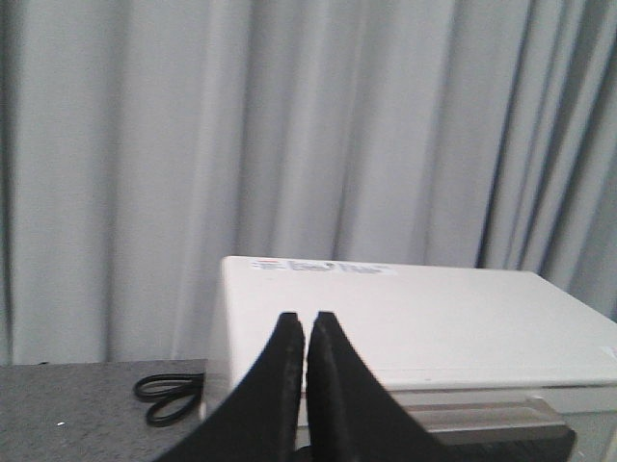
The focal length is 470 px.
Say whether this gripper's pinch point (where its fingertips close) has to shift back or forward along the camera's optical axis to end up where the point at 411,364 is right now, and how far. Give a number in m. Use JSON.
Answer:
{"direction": "forward", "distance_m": 0.202}

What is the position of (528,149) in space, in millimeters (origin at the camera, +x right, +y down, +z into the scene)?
(310, -88, 675)

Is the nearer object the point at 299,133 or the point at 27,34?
the point at 27,34

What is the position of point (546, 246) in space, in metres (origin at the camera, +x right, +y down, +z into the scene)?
(0.367, 0.054, 0.742)

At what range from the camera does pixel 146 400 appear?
548mm

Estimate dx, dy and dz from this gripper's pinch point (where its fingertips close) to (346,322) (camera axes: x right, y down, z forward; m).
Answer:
(0.029, 0.052, 0.245)

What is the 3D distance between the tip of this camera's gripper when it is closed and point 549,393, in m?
0.282

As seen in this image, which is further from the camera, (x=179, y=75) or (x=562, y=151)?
(x=562, y=151)

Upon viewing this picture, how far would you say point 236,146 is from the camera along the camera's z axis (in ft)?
1.869

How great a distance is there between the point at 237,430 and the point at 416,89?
1.934ft

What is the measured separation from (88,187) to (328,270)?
0.967 ft

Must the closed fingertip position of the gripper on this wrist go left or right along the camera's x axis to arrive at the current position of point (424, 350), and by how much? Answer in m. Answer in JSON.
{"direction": "right", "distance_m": 0.082}

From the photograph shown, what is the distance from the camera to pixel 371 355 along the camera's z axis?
12.67 inches

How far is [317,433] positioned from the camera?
8.4cm

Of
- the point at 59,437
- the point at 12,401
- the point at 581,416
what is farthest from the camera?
the point at 12,401

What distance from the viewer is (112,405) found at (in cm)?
53.3

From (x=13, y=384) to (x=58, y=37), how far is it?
38.7 centimetres

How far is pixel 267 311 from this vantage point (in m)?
0.362

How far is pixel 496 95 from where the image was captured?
0.654 m

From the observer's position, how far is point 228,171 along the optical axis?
0.572 meters

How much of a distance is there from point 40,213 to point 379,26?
1.501ft

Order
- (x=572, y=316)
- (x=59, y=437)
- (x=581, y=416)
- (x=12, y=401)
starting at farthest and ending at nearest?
(x=12, y=401)
(x=59, y=437)
(x=572, y=316)
(x=581, y=416)

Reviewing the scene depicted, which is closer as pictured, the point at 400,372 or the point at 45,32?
the point at 400,372

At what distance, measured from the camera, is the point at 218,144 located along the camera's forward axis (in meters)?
0.555

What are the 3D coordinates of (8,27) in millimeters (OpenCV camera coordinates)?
(-307, -189, 489)

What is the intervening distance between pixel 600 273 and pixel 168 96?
718 millimetres

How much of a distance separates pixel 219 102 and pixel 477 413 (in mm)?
404
